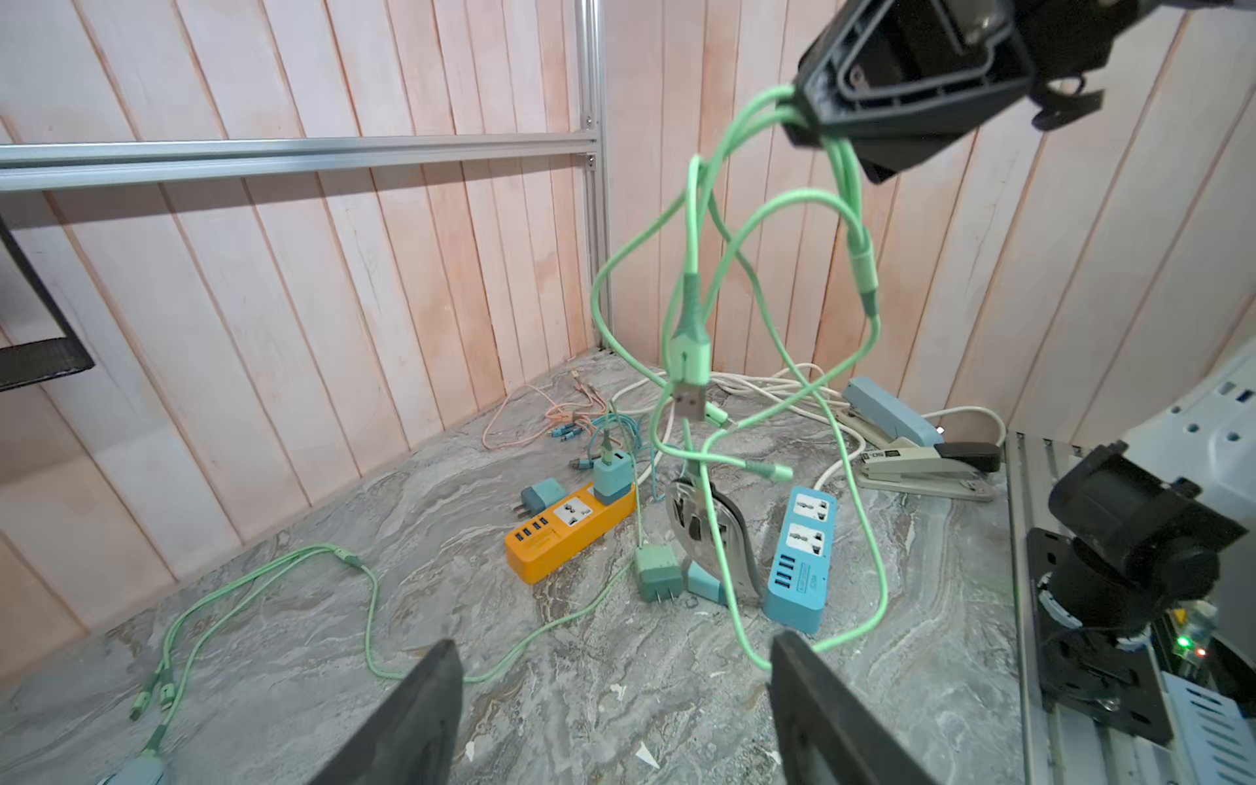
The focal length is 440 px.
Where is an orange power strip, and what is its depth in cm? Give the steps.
Position in the image: (564, 530)
Edge pixels: (557, 504), (585, 547)
Size in pixels = √((585 - 557)² + (547 - 504)²) = 51 px
Real size ≈ 5.3 cm
Depth = focal length · real size / size in pixels = 440 · 5.3 / 51 = 45.7 cm
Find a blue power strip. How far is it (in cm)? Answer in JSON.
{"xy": [795, 598], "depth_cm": 38.4}
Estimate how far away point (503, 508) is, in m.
0.536
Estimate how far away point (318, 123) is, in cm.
50.1
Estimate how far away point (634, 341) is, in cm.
96.4
